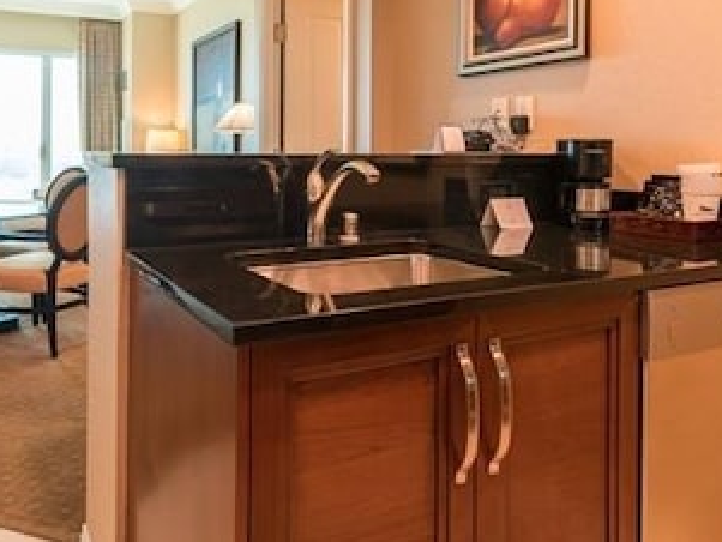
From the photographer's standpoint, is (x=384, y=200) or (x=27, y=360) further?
(x=27, y=360)

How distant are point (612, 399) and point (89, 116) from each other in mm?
6853

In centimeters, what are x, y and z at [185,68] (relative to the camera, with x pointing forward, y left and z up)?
(658, 188, 216)

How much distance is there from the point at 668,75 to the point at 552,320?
1.01 metres

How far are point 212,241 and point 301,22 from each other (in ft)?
8.57

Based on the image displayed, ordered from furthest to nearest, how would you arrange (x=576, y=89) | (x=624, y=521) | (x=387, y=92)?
1. (x=387, y=92)
2. (x=576, y=89)
3. (x=624, y=521)

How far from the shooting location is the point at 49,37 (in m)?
6.61

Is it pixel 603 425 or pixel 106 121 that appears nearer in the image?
pixel 603 425

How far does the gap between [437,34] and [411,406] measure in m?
1.94

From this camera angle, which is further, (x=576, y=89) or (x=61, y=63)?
(x=61, y=63)

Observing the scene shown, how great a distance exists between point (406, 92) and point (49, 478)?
80.1 inches

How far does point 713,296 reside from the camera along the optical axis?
146cm

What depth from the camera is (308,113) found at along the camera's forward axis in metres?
3.80

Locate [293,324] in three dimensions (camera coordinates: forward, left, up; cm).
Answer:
(90, 10, -7)

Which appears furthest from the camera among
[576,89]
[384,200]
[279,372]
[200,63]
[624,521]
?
[200,63]

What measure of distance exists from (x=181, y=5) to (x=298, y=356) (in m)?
6.64

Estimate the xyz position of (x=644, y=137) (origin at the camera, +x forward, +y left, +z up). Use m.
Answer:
(1.97, -0.78, 0.39)

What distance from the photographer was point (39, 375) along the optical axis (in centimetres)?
308

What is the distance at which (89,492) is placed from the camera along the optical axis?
1.76 metres

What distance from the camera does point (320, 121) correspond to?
3.83 meters

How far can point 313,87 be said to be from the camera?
380 cm

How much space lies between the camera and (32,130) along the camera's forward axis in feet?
22.4

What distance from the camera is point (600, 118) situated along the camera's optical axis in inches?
81.5
